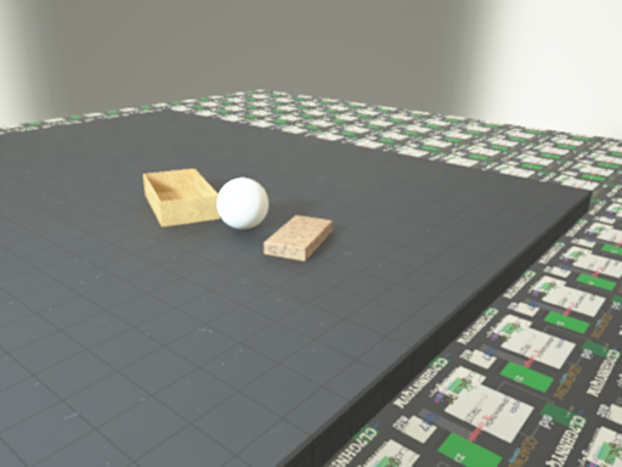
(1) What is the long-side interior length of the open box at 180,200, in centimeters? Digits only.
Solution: 10.7
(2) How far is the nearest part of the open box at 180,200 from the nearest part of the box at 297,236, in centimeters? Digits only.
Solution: 8.4
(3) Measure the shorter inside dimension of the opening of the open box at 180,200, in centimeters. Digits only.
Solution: 5.8
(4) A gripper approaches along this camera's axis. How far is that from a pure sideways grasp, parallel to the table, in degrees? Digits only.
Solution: 23
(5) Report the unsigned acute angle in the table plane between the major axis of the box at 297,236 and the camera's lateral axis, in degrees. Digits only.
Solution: 69
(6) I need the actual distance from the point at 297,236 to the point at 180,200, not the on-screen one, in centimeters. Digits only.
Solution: 13.6
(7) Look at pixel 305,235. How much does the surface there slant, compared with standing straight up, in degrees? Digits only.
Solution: 90
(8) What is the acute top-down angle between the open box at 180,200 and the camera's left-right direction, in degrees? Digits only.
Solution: 66
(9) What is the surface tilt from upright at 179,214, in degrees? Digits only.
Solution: 0
